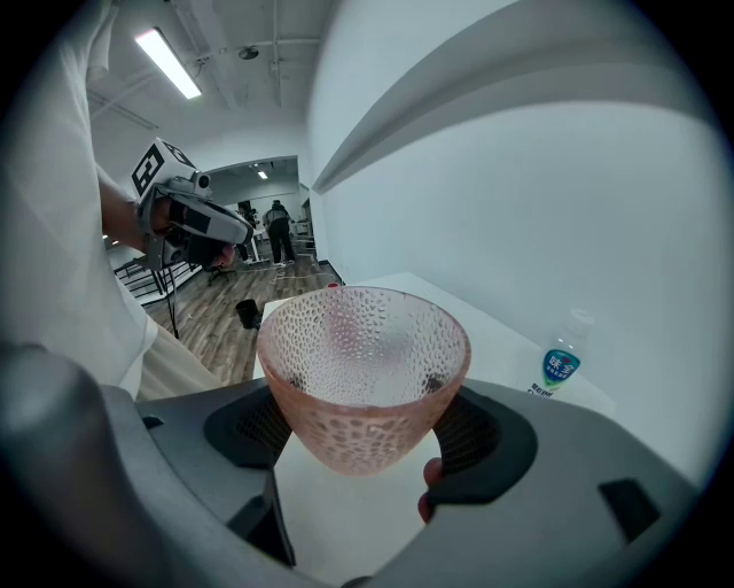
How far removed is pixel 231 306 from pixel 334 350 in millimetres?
2852

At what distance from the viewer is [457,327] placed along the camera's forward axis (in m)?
0.071

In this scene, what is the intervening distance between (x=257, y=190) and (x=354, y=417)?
20.402 ft

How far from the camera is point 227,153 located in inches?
84.47

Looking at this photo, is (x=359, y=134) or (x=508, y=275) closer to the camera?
(x=508, y=275)

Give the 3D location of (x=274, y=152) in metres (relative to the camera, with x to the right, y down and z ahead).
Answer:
(-1.620, -2.558, 2.471)

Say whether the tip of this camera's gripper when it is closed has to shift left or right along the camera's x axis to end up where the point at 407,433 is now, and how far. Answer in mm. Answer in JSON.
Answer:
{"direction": "right", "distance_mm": 22}

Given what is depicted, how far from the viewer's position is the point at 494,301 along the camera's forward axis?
443mm

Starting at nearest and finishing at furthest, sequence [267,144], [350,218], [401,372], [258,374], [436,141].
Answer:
[401,372] < [258,374] < [436,141] < [350,218] < [267,144]

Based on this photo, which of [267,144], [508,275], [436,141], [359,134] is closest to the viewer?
[508,275]

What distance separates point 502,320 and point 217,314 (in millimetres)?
2926

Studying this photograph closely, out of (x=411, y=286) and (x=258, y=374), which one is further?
(x=411, y=286)

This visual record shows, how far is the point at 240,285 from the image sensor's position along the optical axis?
2.877m

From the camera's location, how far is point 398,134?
65.9 cm

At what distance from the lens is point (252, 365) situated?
126.1 cm

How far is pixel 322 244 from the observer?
11.393 ft

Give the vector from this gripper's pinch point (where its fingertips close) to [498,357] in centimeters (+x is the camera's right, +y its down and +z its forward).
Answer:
(29.8, 8.9, 19.9)

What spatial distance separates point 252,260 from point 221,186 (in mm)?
2661

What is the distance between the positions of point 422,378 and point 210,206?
0.297 meters

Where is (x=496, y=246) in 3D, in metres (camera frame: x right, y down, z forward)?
(0.370, -0.127, 0.407)

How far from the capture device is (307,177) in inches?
113.75

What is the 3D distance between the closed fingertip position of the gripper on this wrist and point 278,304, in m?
0.554

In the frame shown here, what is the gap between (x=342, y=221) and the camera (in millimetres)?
1919

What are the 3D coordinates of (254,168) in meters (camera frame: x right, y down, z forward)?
(-3.210, -3.638, 3.977)

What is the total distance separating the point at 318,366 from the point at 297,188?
6.054 meters

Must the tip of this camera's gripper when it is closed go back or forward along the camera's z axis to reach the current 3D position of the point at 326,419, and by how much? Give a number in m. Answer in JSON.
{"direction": "back", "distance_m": 0.063}
